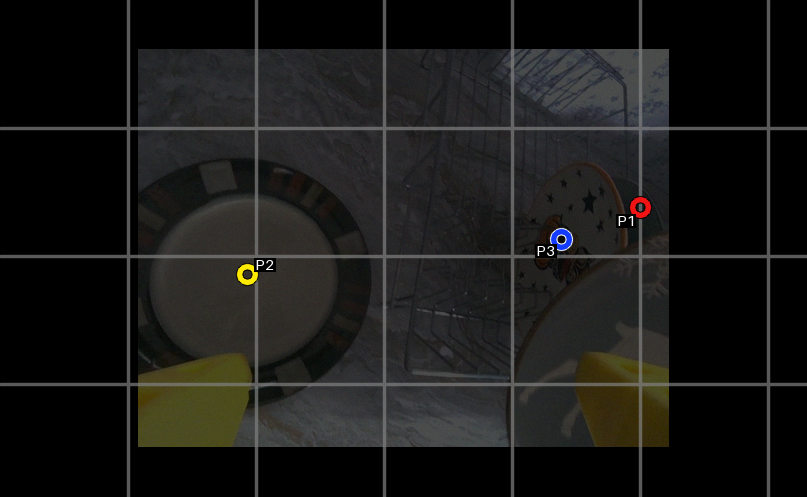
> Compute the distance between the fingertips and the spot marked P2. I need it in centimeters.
26.3
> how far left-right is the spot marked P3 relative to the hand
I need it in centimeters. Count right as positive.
17.8
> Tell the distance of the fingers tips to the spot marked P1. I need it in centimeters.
33.7
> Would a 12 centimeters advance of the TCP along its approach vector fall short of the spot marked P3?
Yes.
